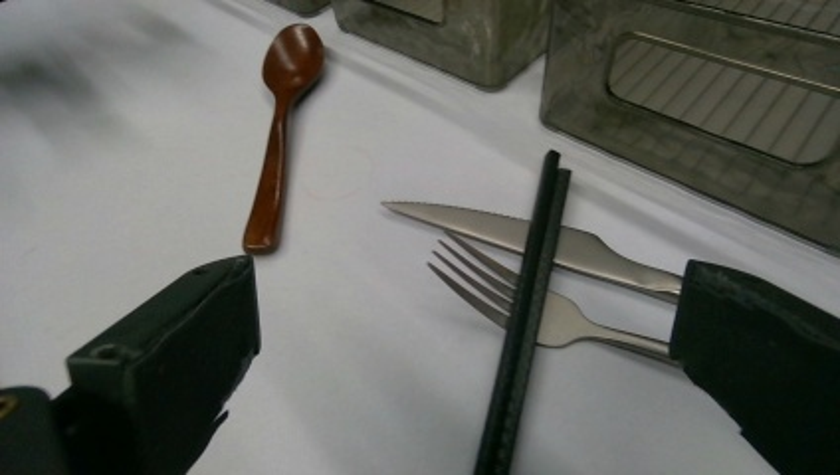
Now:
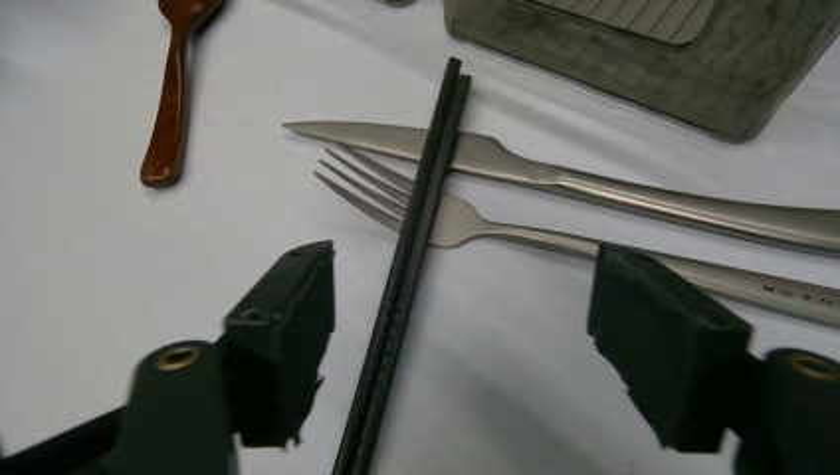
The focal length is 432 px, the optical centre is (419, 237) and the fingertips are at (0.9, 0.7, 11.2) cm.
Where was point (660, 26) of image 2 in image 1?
[781, 142]
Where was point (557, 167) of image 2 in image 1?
[666, 272]
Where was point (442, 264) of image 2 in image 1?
[549, 365]
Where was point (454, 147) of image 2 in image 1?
[556, 242]
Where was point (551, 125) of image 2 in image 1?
[653, 226]
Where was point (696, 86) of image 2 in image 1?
[807, 199]
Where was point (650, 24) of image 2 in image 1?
[770, 140]
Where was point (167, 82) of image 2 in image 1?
[269, 151]
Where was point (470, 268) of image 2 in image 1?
[578, 372]
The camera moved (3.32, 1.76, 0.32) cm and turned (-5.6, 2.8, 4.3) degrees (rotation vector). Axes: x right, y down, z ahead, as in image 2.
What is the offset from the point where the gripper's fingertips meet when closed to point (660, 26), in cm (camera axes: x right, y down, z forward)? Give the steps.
Same point in image 1: (781, 142)
Lens distortion: small
Without the rotation = (781, 142) rotated by (5.6, -2.8, -4.3) degrees = (747, 75)
Parallax in x = 747 − 660 = 87 px
Pixels from centre = 747 − 419 = 328 px
Depth = (focal length × move right − pixels from centre × move ahead) / parallax = (432 × 3.32 − 328 × 0.32) / 87 = (1434.24 − 104.96) / 87 = 1329.28 / 87 = 15.3 cm
Right of the camera = (x − centre x) × depth / focal length = (660 − 419) × 15.3 / 432 = 8.5 cm
Down from the camera = (y − centre y) × depth / focal length = (26 − 237) × 15.3 / 432 = -7.5 cm
From the fingertips = (right, down, depth) − fingertips = (8.5, -7.5, 15.3) − (0.9, 0.7, 11.2) = (7.6, -8.2, 4.1) cm
Between the fingers? no
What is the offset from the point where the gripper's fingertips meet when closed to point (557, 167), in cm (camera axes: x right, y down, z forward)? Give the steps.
Same point in image 1: (666, 272)
Lens distortion: small
Without the rotation = (666, 272) rotated by (5.6, -2.8, -4.3) degrees = (639, 212)
Parallax in x = 639 − 557 = 82 px
Pixels from centre = 639 − 419 = 220 px
Depth = (focal length × move right − pixels from centre × move ahead) / parallax = (432 × 3.32 − 220 × 0.32) / 82 = (1434.24 − 70.4) / 82 = 1363.84 / 82 = 16.6 cm
Right of the camera = (x − centre x) × depth / focal length = (557 − 419) × 16.6 / 432 = 5.3 cm
Down from the camera = (y − centre y) × depth / focal length = (167 − 237) × 16.6 / 432 = -2.7 cm
From the fingertips = (right, down, depth) − fingertips = (5.3, -2.7, 16.6) − (0.9, 0.7, 11.2) = (4.4, -3.4, 5.4) cm
Between the fingers? no
